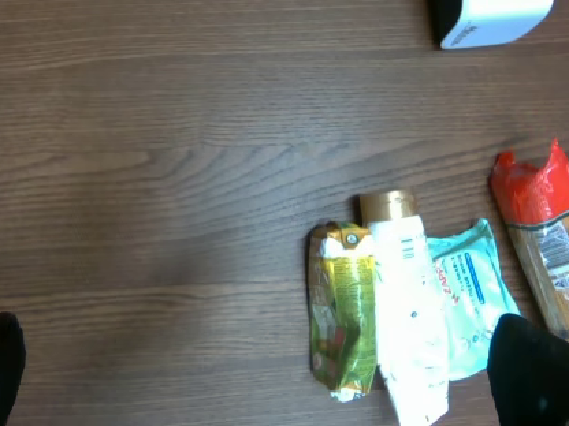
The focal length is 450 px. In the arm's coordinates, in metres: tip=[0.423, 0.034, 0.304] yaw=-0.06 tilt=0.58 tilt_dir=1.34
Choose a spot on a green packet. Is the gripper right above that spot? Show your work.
Green packet: pixel (343, 247)
Where the gripper would land: (209, 256)
Error right in the image ≈ 0.108 m
Error up in the image ≈ 0.010 m
Image right, in the arm's axes = (cos(yaw), sin(yaw)) = (cos(-0.06), sin(-0.06)) = (0.998, -0.060)
Image up, in the arm's axes = (-sin(yaw), cos(yaw)) = (0.060, 0.998)
Move = error right * image right + error up * image up = 0.108 * (0.998, -0.060) + 0.010 * (0.060, 0.998) = (0.108, 0.004) m
Target = tip + move = (0.423, 0.034) + (0.108, 0.004) = (0.531, 0.038) m
Distance to move = sqrt(0.108^2 + 0.004^2) = 0.108 m
Lined up (within 0.02 m)? 0.108 >= 0.02, so no
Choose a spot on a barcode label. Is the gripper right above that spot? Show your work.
Barcode label: pixel (556, 243)
Where the gripper would land: (209, 256)
Error right in the image ≈ 0.309 m
Error up in the image ≈ 0.015 m
Image right, in the arm's axes = (cos(yaw), sin(yaw)) = (cos(-0.06), sin(-0.06)) = (0.998, -0.060)
Image up, in the arm's axes = (-sin(yaw), cos(yaw)) = (0.060, 0.998)
Move = error right * image right + error up * image up = 0.309 * (0.998, -0.060) + 0.015 * (0.060, 0.998) = (0.309, -0.004) m
Target = tip + move = (0.423, 0.034) + (0.309, -0.004) = (0.732, 0.030) m
Distance to move = sqrt(0.309^2 + (-0.004)^2) = 0.309 m
Lined up (within 0.02 m)? 0.309 >= 0.02, so no
